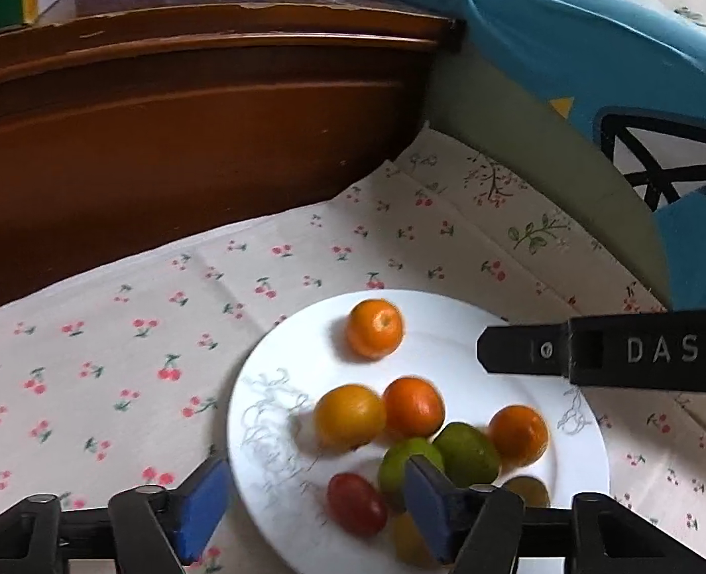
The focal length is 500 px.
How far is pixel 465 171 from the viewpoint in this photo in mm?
370

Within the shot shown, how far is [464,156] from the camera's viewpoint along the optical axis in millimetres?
377

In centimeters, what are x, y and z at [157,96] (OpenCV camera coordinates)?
(-12.4, -12.7, 28.8)

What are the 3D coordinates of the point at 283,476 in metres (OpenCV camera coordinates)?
(-0.031, 0.084, 0.209)

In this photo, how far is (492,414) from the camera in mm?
268

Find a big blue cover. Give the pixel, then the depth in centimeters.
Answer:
(681, 109), 22.7 centimeters

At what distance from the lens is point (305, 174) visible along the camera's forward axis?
0.394 meters

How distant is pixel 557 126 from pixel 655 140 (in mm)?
75

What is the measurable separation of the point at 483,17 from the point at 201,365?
12.51 inches

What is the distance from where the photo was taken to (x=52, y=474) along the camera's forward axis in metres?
0.192

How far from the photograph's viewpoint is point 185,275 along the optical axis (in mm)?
313

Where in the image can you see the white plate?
[575,486]

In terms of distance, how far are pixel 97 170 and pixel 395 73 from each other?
0.238 m

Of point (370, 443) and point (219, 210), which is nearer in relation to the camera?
point (370, 443)

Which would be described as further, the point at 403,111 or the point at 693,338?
the point at 403,111

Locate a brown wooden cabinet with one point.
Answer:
[118,168]

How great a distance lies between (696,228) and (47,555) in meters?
0.313

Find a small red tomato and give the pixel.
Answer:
[356, 502]

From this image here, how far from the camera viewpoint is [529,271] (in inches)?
13.12

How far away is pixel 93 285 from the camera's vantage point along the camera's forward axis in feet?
0.950

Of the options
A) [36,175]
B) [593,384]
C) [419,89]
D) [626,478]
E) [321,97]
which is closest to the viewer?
[593,384]
